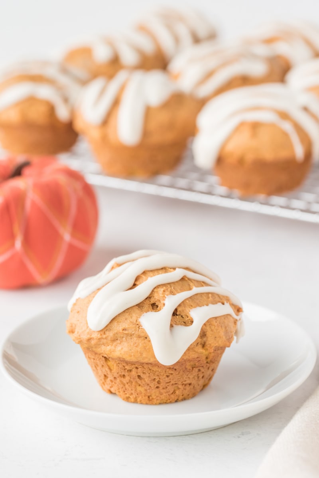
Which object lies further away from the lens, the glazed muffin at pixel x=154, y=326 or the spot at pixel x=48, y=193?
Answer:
The spot at pixel x=48, y=193
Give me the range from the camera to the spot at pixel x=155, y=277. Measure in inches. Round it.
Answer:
~17 inches
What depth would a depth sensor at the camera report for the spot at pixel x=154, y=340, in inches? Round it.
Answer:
~17 inches
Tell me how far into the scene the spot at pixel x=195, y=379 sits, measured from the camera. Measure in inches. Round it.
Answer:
~17 inches
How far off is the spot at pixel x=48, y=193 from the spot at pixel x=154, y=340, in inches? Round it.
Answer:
~7 inches
